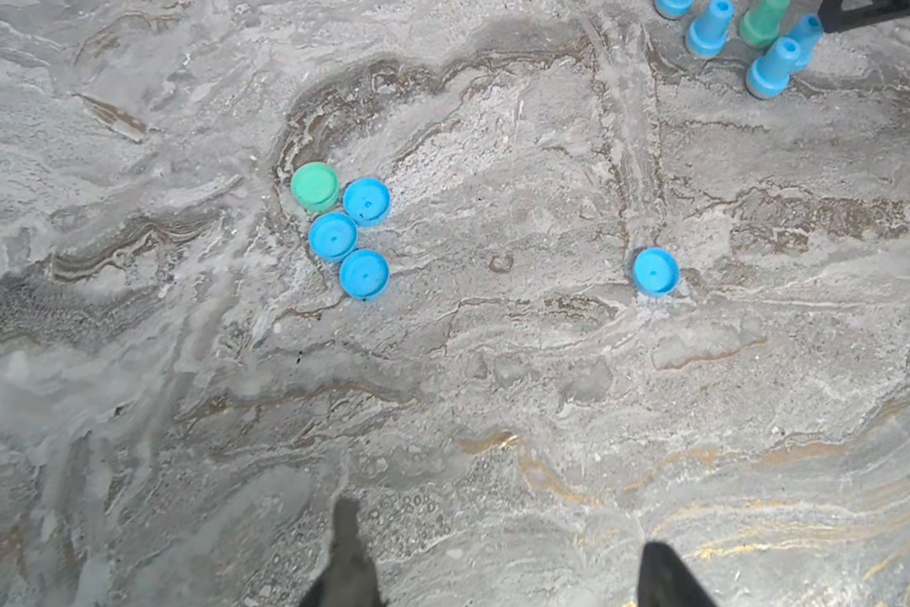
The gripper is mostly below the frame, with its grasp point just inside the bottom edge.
Is the green cap located at (758,27) inside 70 cm of the manipulator's finger tips? Yes
How distant is the blue cap located at (362,274) from the gripper fingertips? Tell me briefly. 23.6 cm from the fingertips.
